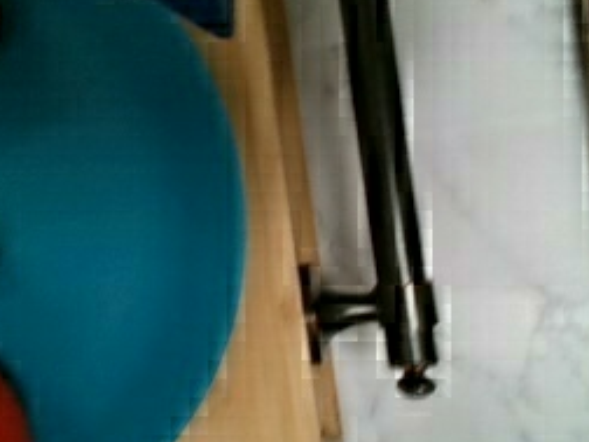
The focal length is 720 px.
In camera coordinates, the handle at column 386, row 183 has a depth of 30 centimetres.
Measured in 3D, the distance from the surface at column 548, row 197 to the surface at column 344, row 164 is 11 centimetres.
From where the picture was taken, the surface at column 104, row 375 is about 27 centimetres away.
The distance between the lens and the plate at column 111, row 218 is 27 centimetres.
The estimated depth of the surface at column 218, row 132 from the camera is 25 centimetres.
